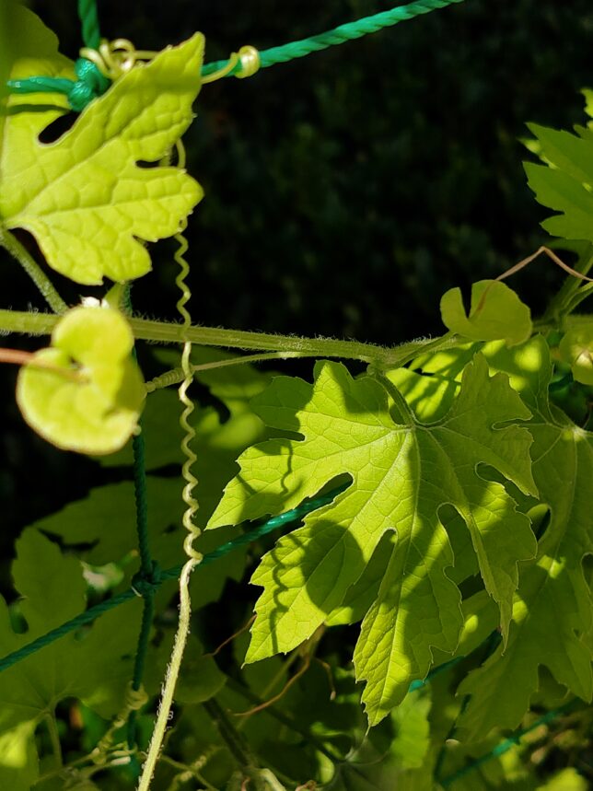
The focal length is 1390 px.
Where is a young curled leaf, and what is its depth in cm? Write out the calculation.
Location: (85, 384)
Edge pixels: (72, 448), (98, 308)
Span in pixels = √((98 − 72)² + (448 − 308)²) = 142 px
True span ≈ 2.3 cm
Distance = focal length × true span / span in pixels = 1390 × 2.3 / 142 = 22.5 cm
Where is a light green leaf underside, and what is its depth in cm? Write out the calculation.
Location: (375, 510)
Edge pixels: (369, 717), (477, 358)
Span in pixels = √((477 − 369)² + (717 − 358)²) = 375 px
True span ≈ 8.5 cm
Distance = focal length × true span / span in pixels = 1390 × 8.5 / 375 = 31.5 cm
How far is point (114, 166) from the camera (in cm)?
26.1
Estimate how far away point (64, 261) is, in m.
0.26
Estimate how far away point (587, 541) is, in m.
0.35
